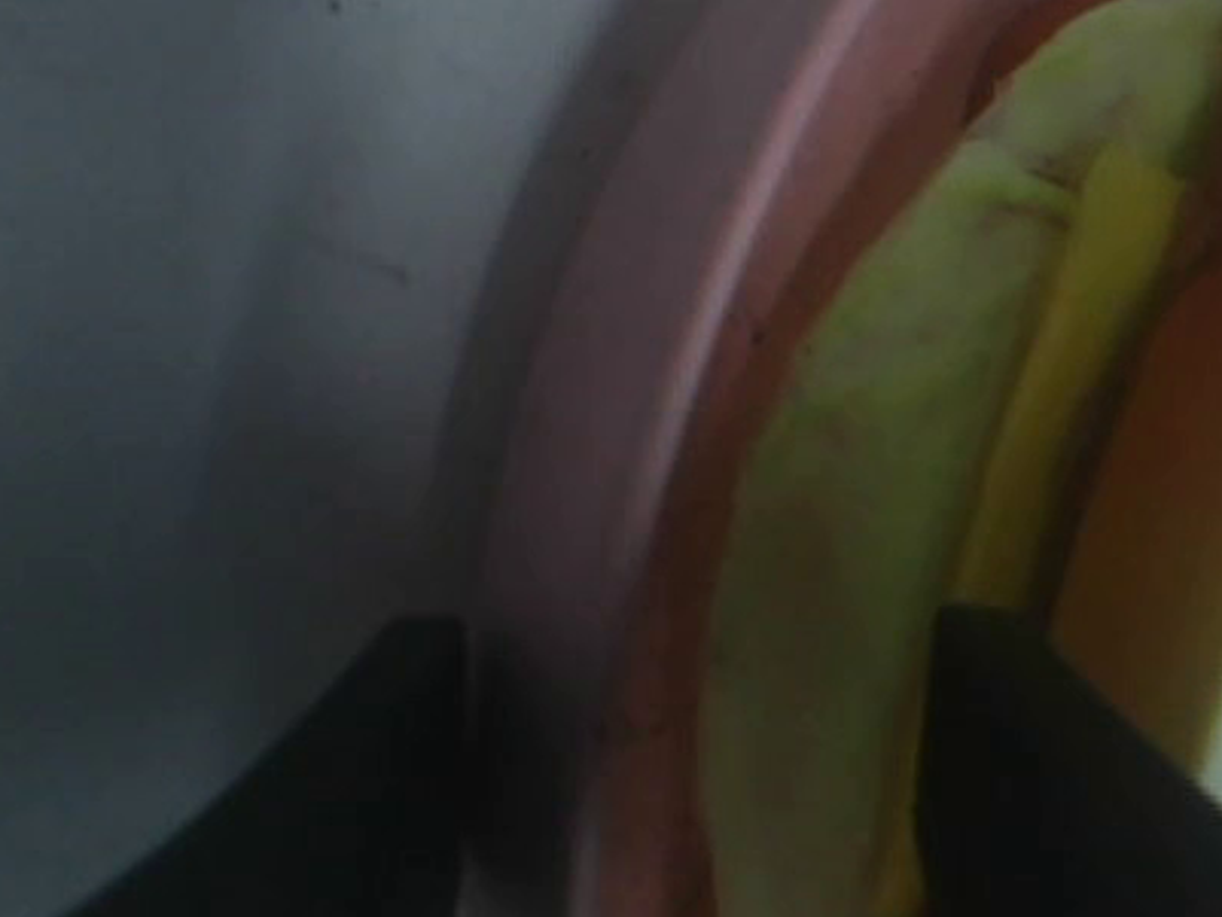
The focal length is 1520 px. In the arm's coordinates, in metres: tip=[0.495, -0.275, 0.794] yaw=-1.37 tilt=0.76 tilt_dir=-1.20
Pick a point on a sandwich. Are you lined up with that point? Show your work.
Sandwich: pixel (1156, 574)
Spot straight below the gripper: (450, 592)
Offset right in the image ≈ 0.046 m
Offset up in the image ≈ 0.003 m
Image right, in the arm's axes = (cos(yaw), sin(yaw)) = (cos(-1.37), sin(-1.37)) = (0.199, -0.980)
Image up, in the arm's axes = (-sin(yaw), cos(yaw)) = (0.980, 0.199)
Move = offset right · image right + offset up · image up = 0.046 · (0.199, -0.980) + 0.003 · (0.980, 0.199) = (0.012, -0.044) m
Target = tip + move = (0.495, -0.275) + (0.012, -0.044) = (0.507, -0.319) m
Distance to move = √(0.012² + (-0.044)²) = 0.046 m
Lined up (within 0.02 m)? 0.046 ≥ 0.02, so no
